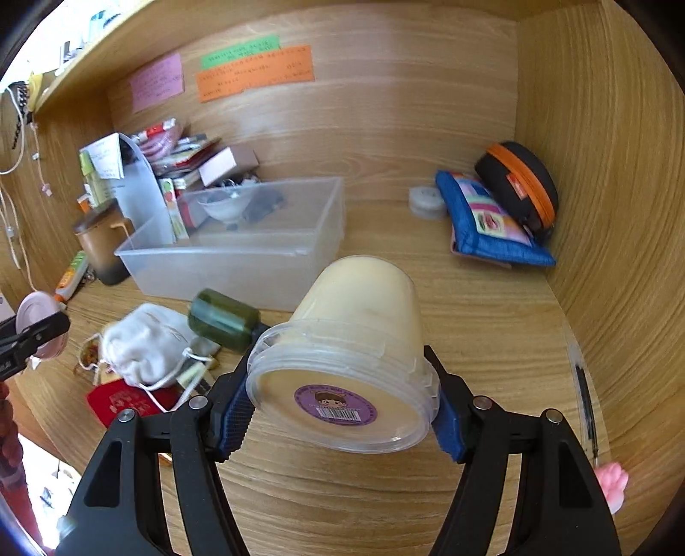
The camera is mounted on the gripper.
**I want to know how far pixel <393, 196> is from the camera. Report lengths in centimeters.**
41.7

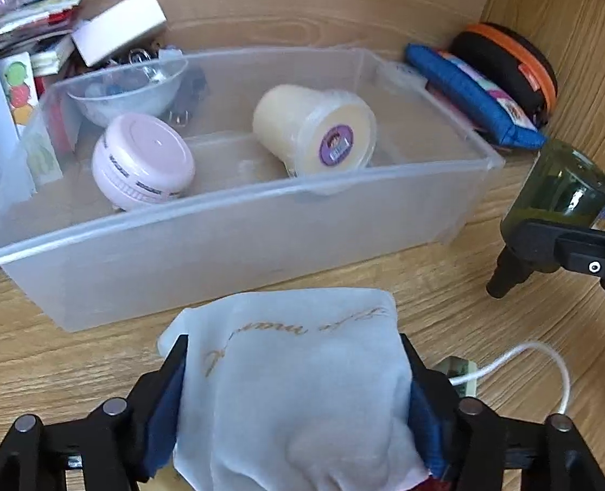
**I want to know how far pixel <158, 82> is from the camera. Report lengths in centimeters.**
20.4

